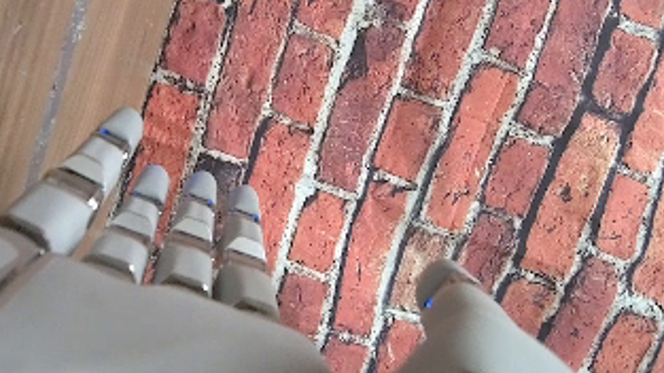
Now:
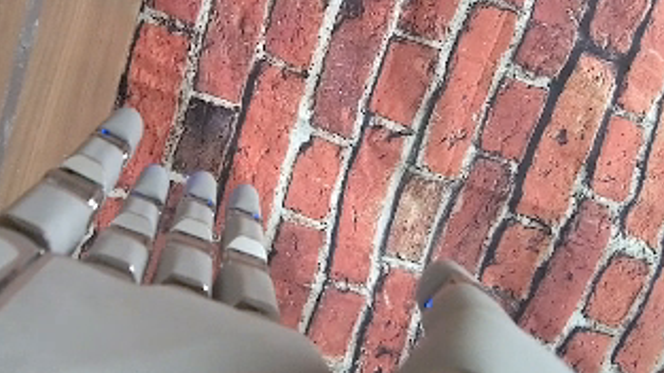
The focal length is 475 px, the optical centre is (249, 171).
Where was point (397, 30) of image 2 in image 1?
[401, 89]
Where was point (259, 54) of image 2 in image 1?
[266, 111]
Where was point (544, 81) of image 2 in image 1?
[547, 140]
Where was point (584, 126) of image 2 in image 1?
[588, 183]
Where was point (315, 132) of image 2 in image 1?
[320, 186]
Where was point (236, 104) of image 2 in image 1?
[243, 160]
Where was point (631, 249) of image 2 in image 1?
[638, 306]
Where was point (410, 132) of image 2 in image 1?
[414, 187]
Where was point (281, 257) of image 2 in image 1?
[285, 308]
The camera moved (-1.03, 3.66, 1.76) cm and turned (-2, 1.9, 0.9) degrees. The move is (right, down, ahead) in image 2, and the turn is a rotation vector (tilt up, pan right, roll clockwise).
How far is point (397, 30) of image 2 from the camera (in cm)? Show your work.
In image 1: (401, 89)
Lens distortion: small, but non-square pixels can throw off triangulation
Estimated depth ~ 53.2 cm
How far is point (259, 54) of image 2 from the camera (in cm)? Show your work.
In image 1: (266, 111)
Lens distortion: small, but non-square pixels can throw off triangulation
Estimated depth ~ 51.5 cm
